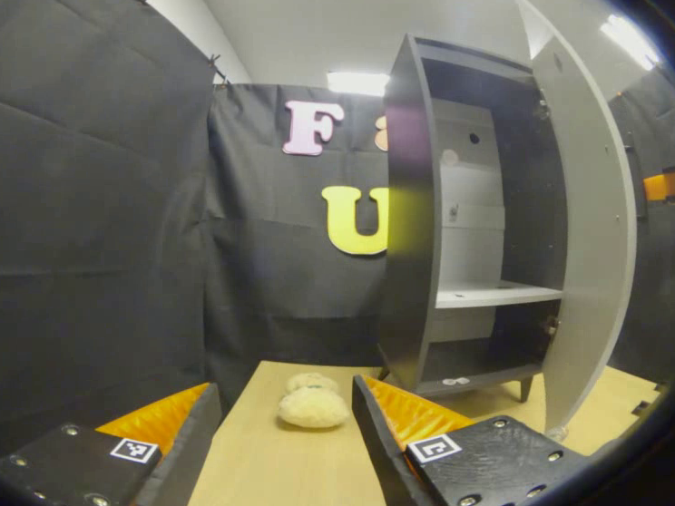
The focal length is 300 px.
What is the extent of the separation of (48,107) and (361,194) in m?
1.36

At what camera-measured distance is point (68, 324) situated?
22.97 inches

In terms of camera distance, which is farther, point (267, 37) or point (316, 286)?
point (267, 37)

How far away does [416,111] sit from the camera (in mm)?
636

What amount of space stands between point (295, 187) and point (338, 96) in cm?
70.8

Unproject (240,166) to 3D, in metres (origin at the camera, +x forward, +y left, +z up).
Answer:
(1.264, 0.449, 0.469)

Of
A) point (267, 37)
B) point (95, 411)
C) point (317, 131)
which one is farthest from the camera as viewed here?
point (267, 37)

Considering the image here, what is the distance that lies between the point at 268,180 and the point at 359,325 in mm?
884

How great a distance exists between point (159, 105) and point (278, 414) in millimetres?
1423

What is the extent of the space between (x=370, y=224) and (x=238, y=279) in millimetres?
683

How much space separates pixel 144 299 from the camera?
95.9 centimetres

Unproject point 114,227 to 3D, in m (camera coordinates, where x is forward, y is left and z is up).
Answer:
(0.798, 0.776, 0.093)

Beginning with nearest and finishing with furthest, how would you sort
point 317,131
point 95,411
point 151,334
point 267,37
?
1. point 95,411
2. point 151,334
3. point 317,131
4. point 267,37

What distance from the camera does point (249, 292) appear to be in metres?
1.22

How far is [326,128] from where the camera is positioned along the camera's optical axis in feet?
4.64

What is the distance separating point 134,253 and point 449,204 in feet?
3.62

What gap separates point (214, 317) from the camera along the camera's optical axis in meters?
1.18

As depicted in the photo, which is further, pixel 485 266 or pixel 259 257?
pixel 259 257

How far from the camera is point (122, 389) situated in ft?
2.54

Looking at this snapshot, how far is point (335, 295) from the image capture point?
4.240ft

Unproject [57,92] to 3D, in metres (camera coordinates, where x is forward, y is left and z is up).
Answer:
(0.417, 0.800, 0.541)

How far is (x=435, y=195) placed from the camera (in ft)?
1.94
